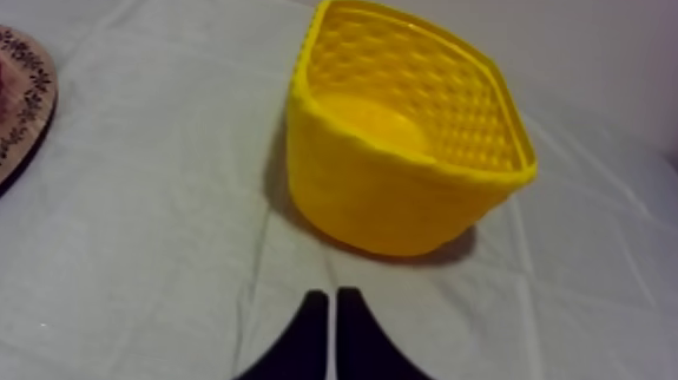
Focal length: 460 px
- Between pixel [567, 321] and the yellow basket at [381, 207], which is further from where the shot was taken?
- Looks like pixel [567, 321].
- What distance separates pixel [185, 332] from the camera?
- 22.7 centimeters from the camera.
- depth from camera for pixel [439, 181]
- About 23.2 centimeters from the camera.
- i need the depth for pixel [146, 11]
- Estimated at 43.7 centimeters.
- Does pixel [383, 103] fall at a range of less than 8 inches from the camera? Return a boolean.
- False
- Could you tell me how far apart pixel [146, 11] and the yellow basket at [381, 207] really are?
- 35.7 centimeters
